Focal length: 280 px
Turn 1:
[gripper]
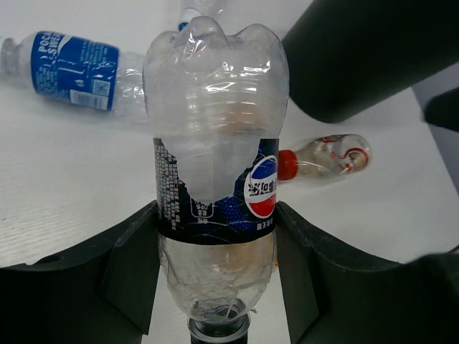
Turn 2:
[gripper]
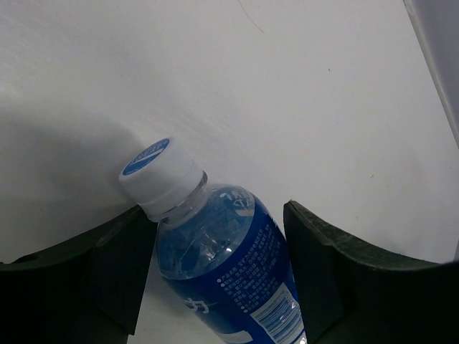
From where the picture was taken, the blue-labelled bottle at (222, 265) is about 10.6 cm away.
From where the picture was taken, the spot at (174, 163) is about 11.3 cm away.
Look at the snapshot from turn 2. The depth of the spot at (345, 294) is 7.1 cm.
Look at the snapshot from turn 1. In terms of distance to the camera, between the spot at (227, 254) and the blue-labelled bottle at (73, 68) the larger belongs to the blue-labelled bottle at (73, 68).
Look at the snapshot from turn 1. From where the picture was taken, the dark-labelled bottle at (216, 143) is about 9.5 cm away.
